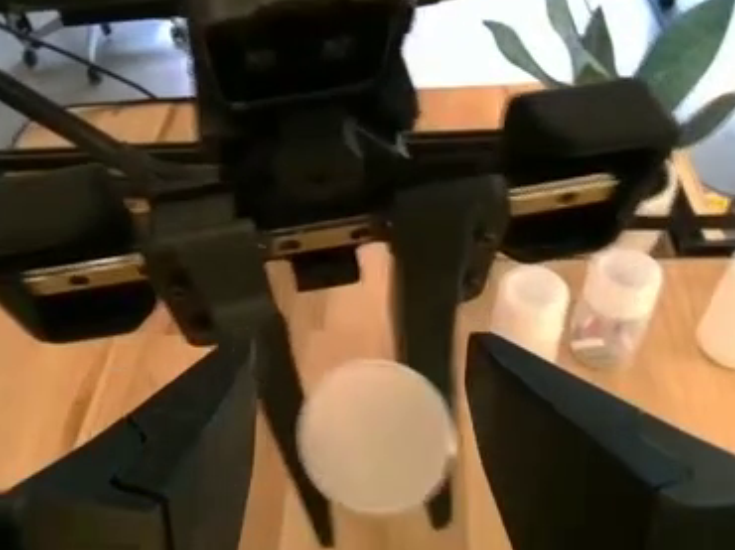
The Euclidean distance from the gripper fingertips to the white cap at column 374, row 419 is 0.4 inches.
